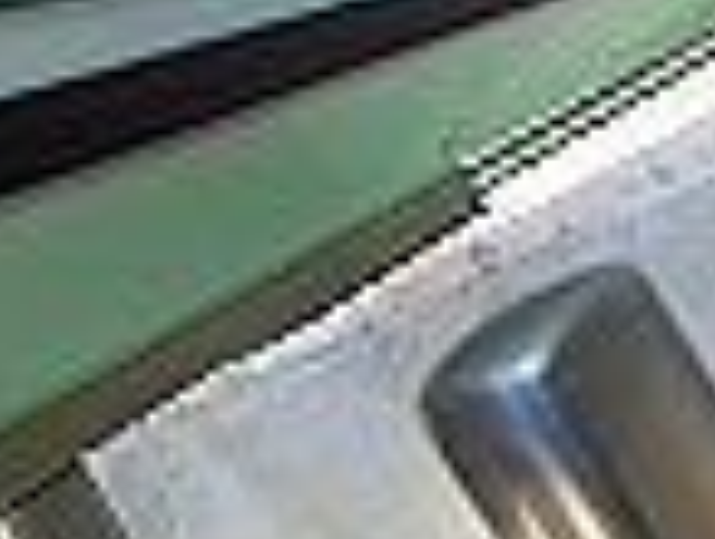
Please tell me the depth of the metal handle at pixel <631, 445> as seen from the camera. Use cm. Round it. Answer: 14
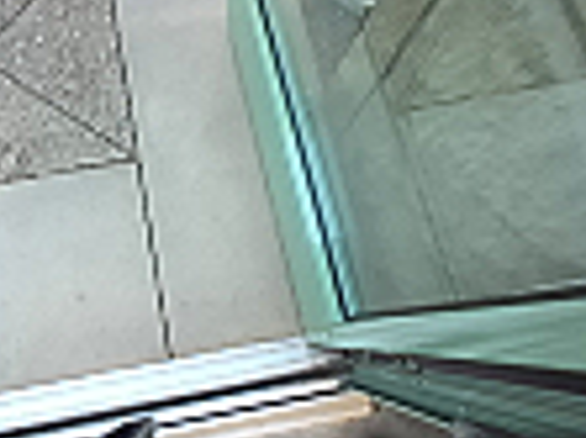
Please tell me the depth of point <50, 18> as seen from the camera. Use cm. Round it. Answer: 109
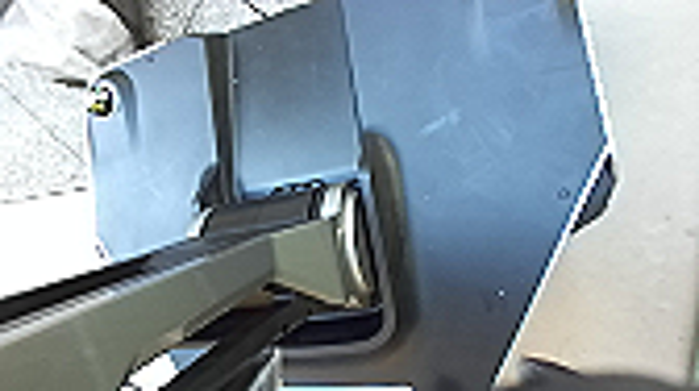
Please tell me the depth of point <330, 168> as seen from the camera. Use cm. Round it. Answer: 47
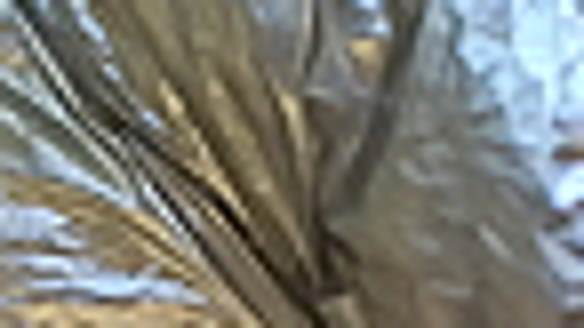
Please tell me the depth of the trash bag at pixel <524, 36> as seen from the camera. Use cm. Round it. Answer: 12
